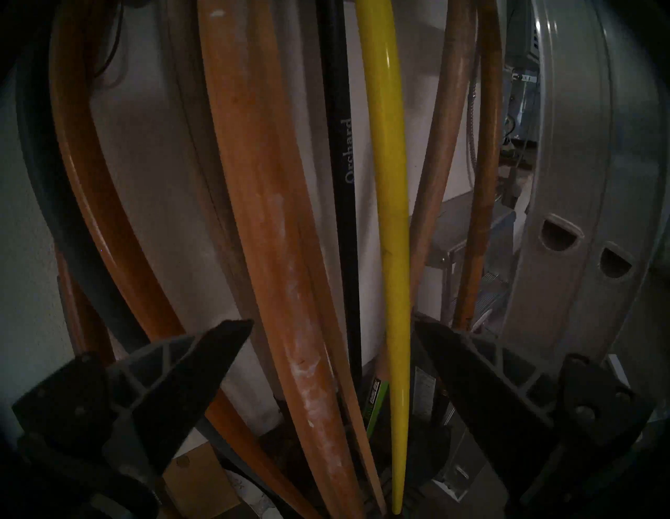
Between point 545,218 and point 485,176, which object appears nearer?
point 545,218

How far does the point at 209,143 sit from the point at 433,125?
0.232 metres

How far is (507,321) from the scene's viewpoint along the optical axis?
306 mm

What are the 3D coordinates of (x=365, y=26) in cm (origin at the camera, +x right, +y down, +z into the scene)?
(2.0, -14.5, 13.7)

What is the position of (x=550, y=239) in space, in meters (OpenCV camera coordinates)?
(0.221, -0.019, 0.231)

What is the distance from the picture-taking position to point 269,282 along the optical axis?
0.173 meters

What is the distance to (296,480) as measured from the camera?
1.498 ft

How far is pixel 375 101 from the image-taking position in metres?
0.157

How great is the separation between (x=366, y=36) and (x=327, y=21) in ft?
0.413

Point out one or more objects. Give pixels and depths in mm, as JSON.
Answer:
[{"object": "speckled pole", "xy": [276, 253], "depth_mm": 168}]

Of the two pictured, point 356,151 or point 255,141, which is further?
point 356,151

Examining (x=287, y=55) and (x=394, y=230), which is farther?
(x=287, y=55)

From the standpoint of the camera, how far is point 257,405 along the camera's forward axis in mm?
498

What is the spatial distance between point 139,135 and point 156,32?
9.8 centimetres

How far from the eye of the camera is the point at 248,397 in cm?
46.8

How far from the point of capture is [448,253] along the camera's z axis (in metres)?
0.448

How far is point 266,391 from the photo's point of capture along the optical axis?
1.613 ft

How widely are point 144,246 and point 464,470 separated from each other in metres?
0.748
